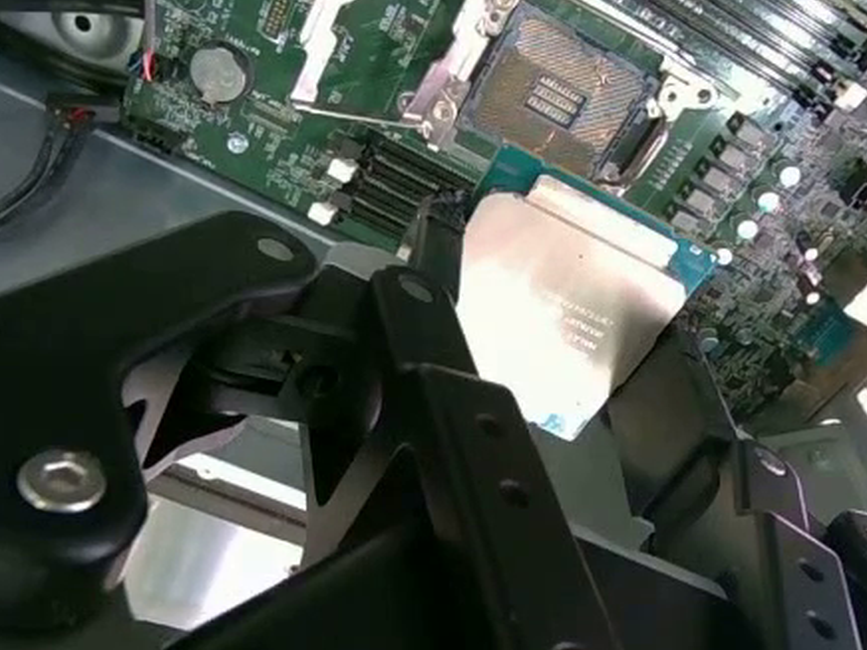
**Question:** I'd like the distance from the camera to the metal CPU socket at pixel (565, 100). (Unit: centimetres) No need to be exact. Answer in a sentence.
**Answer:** The metal CPU socket at pixel (565, 100) is at a depth of 29 cm.

